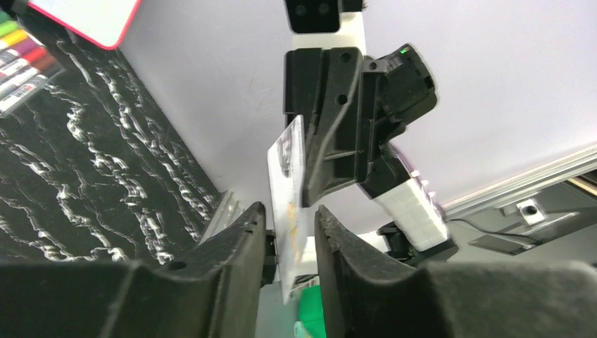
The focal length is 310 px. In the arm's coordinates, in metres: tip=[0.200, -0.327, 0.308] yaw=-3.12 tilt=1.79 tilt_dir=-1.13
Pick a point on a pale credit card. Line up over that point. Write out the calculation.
Pale credit card: pixel (286, 151)
Spot straight below the gripper: (288, 208)
Offset right in the picture ≈ -0.025 m
Offset up in the picture ≈ 0.006 m
Picture right, in the arm's axes = (cos(yaw), sin(yaw)) = (cos(-3.12), sin(-3.12)) = (-1.000, -0.022)
Picture up, in the arm's axes = (-sin(yaw), cos(yaw)) = (0.022, -1.000)
Move = offset right · picture right + offset up · picture up = -0.025 · (-1.000, -0.022) + 0.006 · (0.022, -1.000) = (0.025, -0.005) m
Target = tip + move = (0.200, -0.327) + (0.025, -0.005) = (0.225, -0.332) m
Length of the move = √(0.025² + (-0.005)²) = 0.025 m
Lined up before the move (within 0.02 m)? 0.025 ≥ 0.02, so no
